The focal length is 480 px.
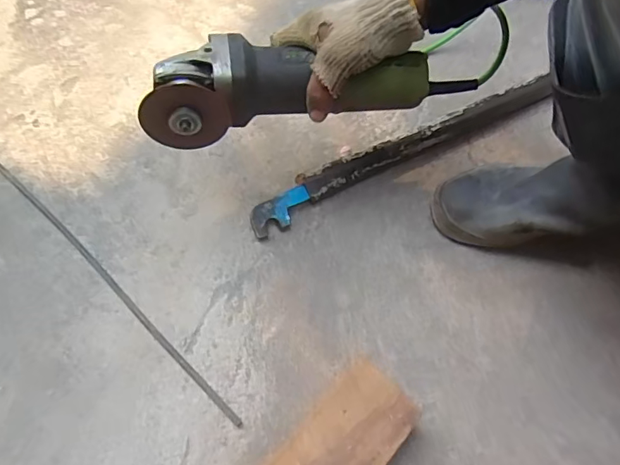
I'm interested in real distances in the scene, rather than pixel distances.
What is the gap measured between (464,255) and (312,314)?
18.8 cm

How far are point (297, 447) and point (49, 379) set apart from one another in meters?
0.250

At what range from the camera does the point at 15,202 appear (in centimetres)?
54.9

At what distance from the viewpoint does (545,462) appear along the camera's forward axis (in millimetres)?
445

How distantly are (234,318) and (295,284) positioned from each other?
0.072m

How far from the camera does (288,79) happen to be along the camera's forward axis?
44.6cm

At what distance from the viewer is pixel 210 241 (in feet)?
1.759

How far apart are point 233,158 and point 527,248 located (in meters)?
0.362

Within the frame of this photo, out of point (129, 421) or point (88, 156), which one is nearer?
point (129, 421)

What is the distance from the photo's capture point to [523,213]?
0.519 meters

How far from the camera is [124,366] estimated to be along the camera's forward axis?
0.467m

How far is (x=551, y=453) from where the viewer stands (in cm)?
44.9

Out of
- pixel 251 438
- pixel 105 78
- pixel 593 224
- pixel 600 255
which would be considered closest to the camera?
pixel 251 438

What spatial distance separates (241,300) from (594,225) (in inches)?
14.70

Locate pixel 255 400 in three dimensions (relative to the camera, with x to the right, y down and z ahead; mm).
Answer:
(-51, 160, 457)

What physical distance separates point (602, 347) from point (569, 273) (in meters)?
0.084

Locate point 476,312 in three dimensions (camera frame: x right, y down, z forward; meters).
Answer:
(0.177, 0.085, 0.510)

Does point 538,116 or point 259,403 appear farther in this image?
point 538,116

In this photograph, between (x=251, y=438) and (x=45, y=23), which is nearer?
(x=251, y=438)

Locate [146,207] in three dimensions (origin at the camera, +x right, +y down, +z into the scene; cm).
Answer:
(-18.7, -2.8, 55.0)

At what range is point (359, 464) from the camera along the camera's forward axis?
1.267 feet

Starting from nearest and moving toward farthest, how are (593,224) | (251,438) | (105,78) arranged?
(251,438) → (593,224) → (105,78)

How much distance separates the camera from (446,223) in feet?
1.770
